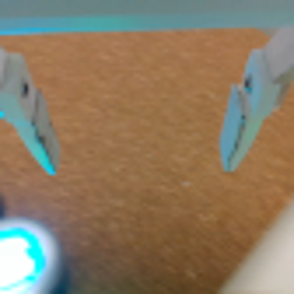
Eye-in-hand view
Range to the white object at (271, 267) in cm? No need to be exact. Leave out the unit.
28
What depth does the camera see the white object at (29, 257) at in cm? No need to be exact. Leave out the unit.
24
